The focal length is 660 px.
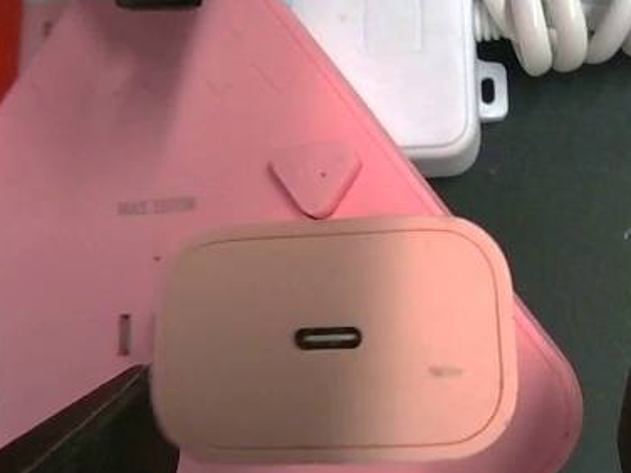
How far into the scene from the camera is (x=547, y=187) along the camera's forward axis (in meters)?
0.169

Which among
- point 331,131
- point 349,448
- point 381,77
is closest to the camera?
point 349,448

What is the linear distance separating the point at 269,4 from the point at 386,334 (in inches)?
3.07

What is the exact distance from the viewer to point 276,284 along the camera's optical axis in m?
0.082

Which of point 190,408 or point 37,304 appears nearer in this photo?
point 190,408

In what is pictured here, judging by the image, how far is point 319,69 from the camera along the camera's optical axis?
0.404ft

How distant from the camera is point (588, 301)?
6.47 inches

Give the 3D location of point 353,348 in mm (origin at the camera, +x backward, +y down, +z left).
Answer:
(-79, 13, -5)

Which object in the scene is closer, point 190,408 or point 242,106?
point 190,408

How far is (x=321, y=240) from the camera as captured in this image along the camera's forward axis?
0.080m

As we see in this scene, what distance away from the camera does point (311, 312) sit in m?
0.080

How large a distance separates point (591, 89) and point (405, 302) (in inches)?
4.79

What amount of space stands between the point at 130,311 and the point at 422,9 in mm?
91

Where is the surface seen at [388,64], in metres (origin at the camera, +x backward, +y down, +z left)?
(-0.150, -0.040, -0.017)

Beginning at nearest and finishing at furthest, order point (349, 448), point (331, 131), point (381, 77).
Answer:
point (349, 448) → point (331, 131) → point (381, 77)

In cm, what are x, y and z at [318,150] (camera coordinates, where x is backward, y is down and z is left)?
(-12.0, -1.6, -0.1)

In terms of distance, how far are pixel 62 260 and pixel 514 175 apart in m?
0.111

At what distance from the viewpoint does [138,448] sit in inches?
3.36

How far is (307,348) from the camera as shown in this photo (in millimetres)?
80

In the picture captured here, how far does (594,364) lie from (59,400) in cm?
12.2

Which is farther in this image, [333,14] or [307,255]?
[333,14]

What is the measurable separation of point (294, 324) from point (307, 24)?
0.317 feet

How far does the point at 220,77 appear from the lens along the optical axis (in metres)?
0.128
